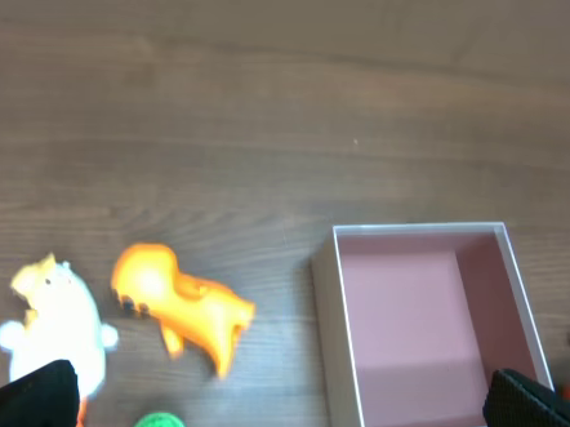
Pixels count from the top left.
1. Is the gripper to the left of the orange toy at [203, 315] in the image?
no
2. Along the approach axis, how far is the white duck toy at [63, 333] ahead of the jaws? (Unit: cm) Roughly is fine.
The white duck toy at [63, 333]: 21 cm.
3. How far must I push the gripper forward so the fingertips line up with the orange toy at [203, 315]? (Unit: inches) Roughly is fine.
That'd be 9 in.
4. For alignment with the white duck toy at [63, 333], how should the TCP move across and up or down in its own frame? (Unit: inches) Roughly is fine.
Go 7 in to the left and 6 in down.
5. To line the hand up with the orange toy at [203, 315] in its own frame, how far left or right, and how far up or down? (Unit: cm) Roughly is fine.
To line the gripper up with the orange toy at [203, 315] in its own frame, it should move 7 cm to the left and 16 cm down.
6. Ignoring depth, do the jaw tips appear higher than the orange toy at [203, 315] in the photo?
No.
